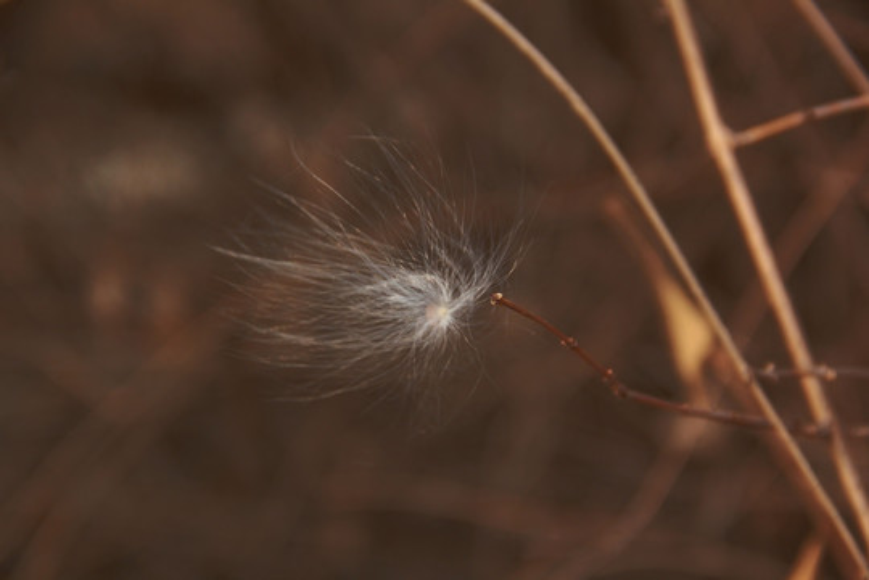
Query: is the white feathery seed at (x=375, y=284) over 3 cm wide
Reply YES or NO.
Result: YES
